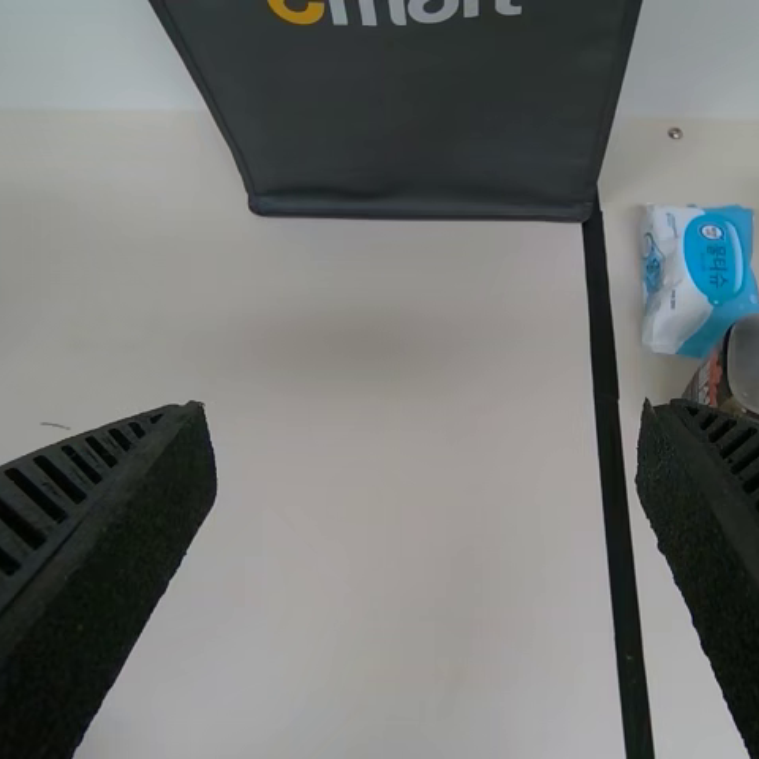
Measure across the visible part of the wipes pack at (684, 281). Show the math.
Real size ~ 8.6 cm
Opposite edges: (640, 283), (754, 279)
Apparent size = sqrt((754 - 640)**2 + (283 - 279)**2) = 114 px
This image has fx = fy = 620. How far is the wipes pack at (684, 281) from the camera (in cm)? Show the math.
Distance = focal length * real size / apparent size = 620 * 8.6 / 114 = 46.8 cm
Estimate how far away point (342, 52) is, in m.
0.409
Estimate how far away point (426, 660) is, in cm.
39.5
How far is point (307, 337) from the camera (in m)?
0.494
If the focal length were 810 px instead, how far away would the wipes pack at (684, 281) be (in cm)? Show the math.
Distance = focal length * real size / apparent size = 810 * 8.6 / 114 = 61.1 cm
